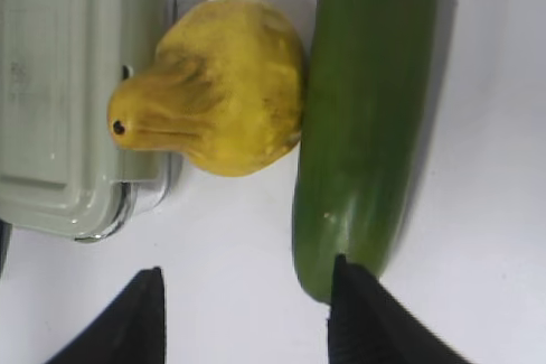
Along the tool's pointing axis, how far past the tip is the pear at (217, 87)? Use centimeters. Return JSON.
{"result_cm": 10.0}
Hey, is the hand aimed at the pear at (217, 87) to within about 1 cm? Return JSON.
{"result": false}
